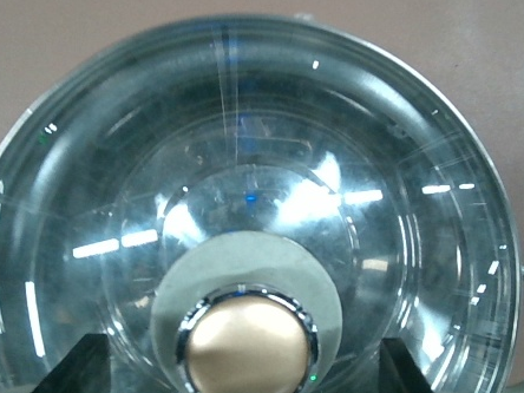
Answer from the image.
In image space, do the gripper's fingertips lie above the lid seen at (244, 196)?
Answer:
no
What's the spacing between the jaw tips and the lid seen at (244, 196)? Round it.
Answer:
7 cm
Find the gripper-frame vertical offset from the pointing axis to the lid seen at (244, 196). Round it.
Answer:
5 cm up
